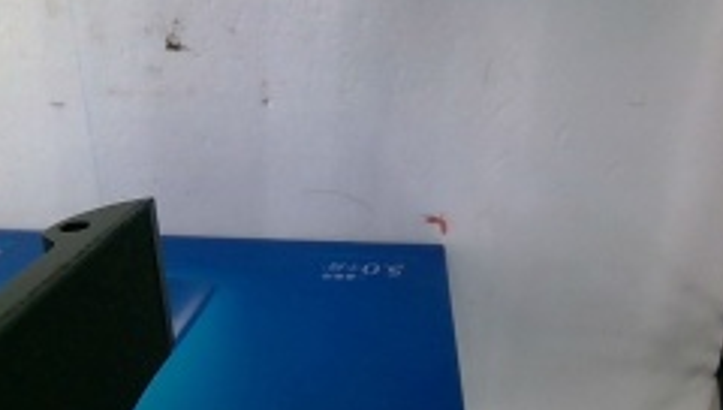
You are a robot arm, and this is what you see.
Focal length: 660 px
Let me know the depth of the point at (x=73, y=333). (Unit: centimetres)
7.7
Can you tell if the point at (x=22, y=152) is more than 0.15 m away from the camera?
Yes.
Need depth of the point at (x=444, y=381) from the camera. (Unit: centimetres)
20.3
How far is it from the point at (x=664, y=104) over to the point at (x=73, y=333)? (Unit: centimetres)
26.1
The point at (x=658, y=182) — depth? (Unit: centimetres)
28.4
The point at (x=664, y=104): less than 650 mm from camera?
Yes.
